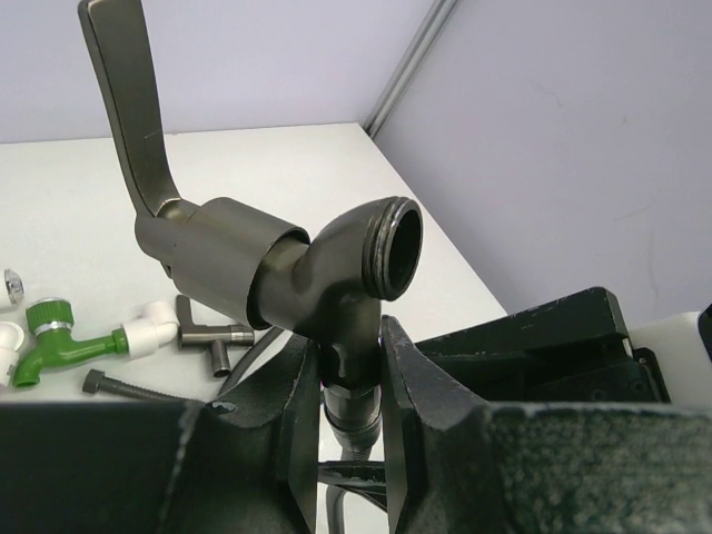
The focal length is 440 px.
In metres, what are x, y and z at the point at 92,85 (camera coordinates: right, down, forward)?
(-0.333, -0.237, 0.541)

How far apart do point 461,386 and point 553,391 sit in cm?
10.9

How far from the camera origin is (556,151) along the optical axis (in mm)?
714

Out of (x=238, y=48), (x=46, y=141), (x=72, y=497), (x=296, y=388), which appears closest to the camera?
(x=72, y=497)

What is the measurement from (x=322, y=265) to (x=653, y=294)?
733 millimetres

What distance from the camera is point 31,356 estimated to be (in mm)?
400

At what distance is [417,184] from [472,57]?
26.3 cm

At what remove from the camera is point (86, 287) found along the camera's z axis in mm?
483

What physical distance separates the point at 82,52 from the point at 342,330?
22.62 inches

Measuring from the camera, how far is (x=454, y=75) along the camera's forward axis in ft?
2.637

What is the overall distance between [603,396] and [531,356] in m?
0.029

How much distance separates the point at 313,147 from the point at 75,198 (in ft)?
1.346

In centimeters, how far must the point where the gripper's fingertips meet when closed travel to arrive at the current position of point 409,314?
54.3

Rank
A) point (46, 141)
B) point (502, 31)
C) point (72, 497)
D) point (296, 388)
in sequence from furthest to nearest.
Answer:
point (502, 31) > point (46, 141) > point (296, 388) > point (72, 497)

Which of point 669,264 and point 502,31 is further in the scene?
point 502,31

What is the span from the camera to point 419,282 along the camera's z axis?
2.420 feet

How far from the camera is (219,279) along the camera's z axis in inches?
4.42

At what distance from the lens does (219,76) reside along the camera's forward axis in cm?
64.0

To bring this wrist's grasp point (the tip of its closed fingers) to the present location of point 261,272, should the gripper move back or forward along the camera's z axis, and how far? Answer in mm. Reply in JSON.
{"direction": "back", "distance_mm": 40}

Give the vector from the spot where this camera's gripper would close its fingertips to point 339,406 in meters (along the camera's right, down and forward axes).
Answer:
(-0.004, 0.023, -0.018)

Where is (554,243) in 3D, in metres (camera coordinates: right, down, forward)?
(0.341, -0.054, 0.757)

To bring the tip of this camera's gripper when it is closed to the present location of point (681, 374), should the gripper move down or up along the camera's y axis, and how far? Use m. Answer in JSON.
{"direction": "down", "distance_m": 0.020}

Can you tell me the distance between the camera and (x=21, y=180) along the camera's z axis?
517mm

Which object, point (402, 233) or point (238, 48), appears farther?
point (238, 48)

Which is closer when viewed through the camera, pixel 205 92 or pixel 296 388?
pixel 296 388

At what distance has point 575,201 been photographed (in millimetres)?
713

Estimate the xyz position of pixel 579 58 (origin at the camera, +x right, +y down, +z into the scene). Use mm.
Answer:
(333, -325, 652)
